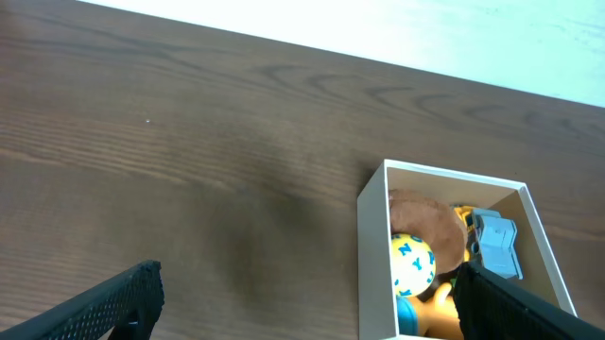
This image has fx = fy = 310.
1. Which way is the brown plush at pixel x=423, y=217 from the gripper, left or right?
right
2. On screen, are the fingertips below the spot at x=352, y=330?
no
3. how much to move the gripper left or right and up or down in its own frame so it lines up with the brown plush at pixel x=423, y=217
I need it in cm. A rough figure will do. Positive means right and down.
[13, 13]
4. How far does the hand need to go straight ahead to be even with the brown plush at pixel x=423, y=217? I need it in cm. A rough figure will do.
22
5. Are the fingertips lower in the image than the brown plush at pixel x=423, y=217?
yes
